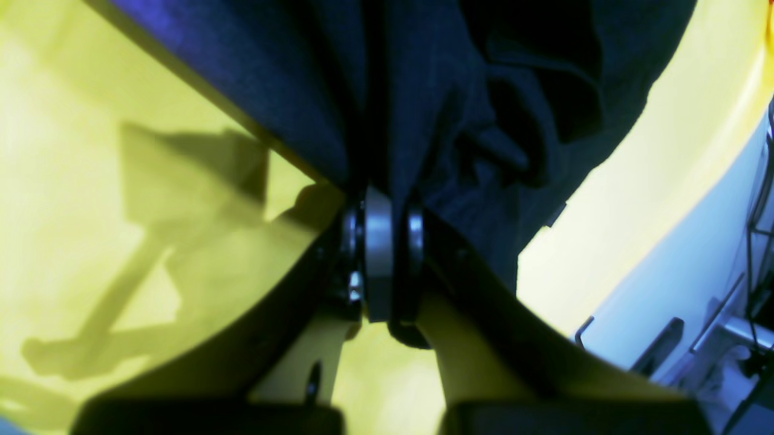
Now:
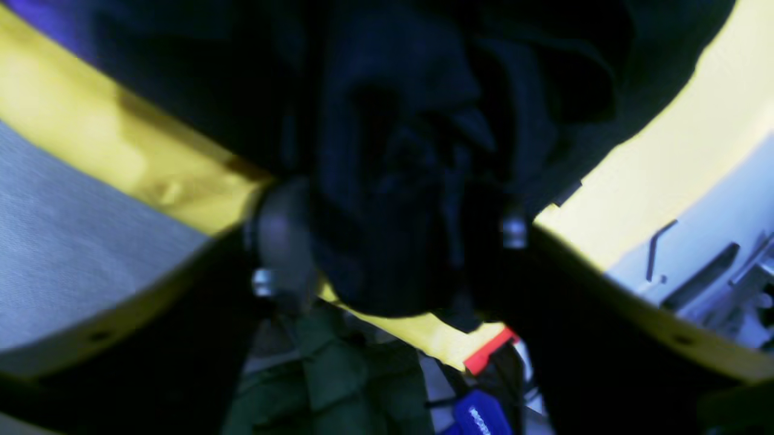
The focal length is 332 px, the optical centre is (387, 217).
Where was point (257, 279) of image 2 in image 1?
on the gripper
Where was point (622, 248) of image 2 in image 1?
hidden
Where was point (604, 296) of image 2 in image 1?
on the gripper
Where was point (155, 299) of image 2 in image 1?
on the gripper
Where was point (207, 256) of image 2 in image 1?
on the gripper
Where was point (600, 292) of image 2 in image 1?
on the gripper
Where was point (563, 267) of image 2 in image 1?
on the gripper
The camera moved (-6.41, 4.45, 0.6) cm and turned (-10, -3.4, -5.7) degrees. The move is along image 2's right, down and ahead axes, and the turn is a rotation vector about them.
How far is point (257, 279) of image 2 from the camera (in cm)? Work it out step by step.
Same point in image 1: it moves with the camera, so can't triangulate
Depth by eye ≈ 8.5 cm
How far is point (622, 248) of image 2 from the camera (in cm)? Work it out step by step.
Same point in image 1: hidden, so can't triangulate
Depth by eye ≈ 29.9 cm
